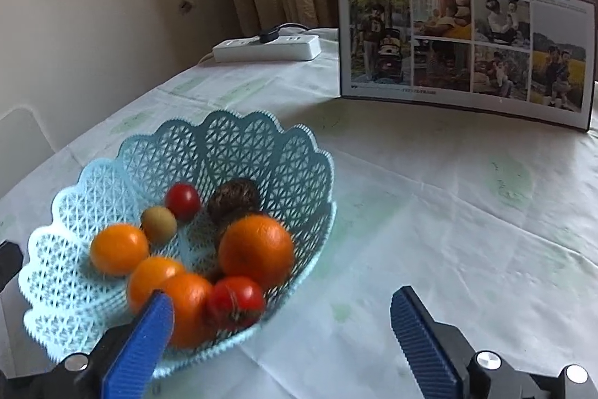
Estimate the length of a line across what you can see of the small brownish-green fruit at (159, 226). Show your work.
True size ~ 2.8 cm
Edge pixels: (149, 207), (168, 241)
Size in pixels = sqrt((168 - 149)**2 + (241 - 207)**2) = 39 px
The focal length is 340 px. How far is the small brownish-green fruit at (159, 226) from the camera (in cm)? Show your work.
Distance = focal length * true size / size in pixels = 340 * 2.8 / 39 = 24.4 cm
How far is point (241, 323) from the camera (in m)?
0.14
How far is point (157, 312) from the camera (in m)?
0.10
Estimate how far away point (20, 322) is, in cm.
20.9
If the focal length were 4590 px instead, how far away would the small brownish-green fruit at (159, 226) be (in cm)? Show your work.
Distance = focal length * true size / size in pixels = 4590 * 2.8 / 39 = 329.5 cm
